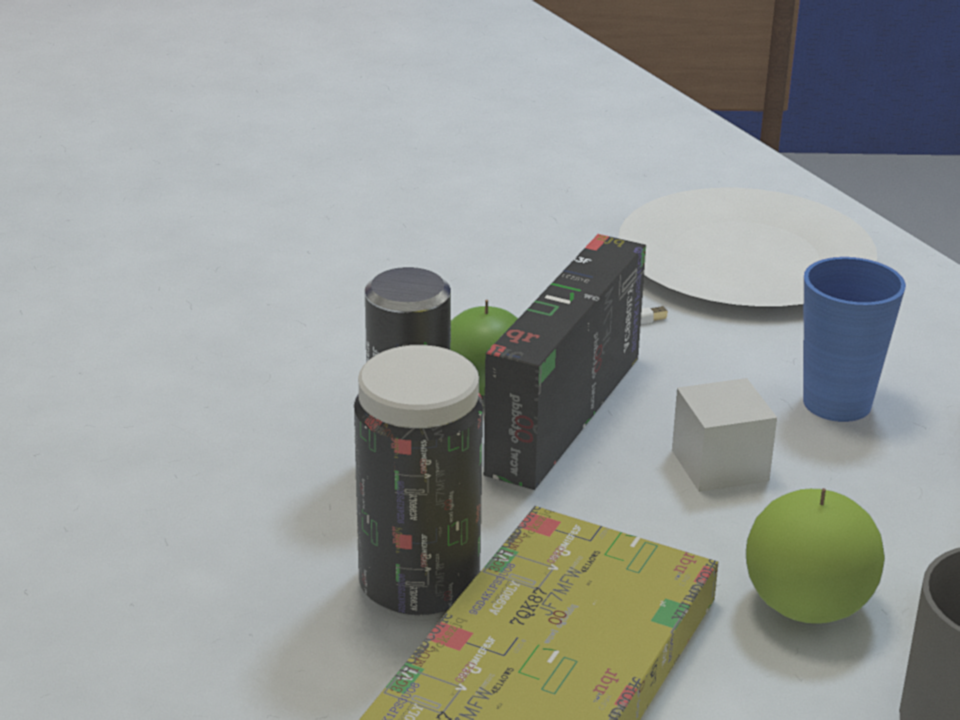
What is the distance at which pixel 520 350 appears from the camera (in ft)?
3.56

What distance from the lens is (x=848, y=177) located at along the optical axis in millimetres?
3694

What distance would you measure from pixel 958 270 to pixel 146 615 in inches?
28.18

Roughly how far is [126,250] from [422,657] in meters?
0.58

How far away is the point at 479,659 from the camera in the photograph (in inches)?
36.83

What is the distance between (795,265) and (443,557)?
20.08 inches

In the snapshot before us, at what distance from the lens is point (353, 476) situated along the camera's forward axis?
1131 mm

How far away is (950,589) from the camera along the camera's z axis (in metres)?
0.94

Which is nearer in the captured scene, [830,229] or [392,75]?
[830,229]

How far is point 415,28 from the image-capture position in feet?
5.99

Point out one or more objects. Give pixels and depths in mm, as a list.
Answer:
- plate (741, 243): 1410 mm
- block (723, 434): 1103 mm

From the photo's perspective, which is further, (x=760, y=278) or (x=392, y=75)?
(x=392, y=75)

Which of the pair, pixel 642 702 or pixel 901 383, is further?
pixel 901 383

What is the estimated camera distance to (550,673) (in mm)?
927

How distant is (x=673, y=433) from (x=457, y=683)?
0.30m

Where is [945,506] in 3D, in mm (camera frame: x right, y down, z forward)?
(295, 93, 1111)

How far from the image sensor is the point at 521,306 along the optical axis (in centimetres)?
132.5

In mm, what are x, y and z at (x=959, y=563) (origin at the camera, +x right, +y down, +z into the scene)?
(255, 108, 931)
